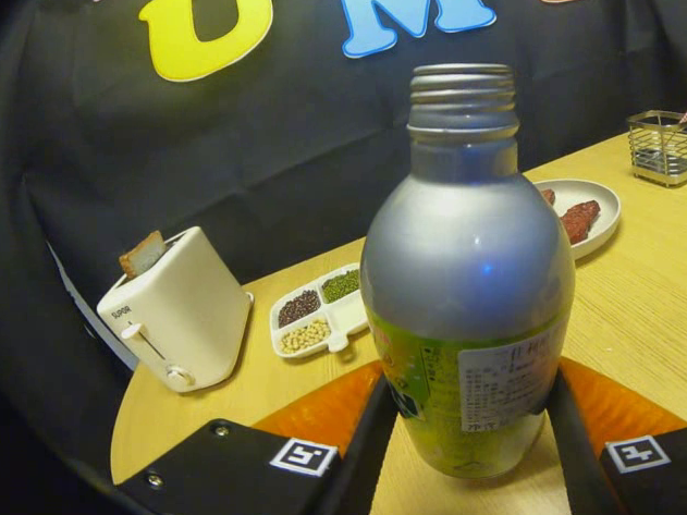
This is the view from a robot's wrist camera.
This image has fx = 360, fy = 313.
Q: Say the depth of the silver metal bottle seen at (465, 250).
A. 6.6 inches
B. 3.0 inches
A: B
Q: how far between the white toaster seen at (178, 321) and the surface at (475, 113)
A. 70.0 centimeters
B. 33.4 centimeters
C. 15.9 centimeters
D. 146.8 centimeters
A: B
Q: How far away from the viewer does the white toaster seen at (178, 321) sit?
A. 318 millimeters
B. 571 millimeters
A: A
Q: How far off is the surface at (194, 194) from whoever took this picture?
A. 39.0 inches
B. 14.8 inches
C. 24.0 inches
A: C
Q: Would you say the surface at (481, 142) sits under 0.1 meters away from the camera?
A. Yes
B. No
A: A
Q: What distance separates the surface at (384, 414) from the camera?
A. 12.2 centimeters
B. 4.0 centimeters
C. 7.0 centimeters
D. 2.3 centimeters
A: A
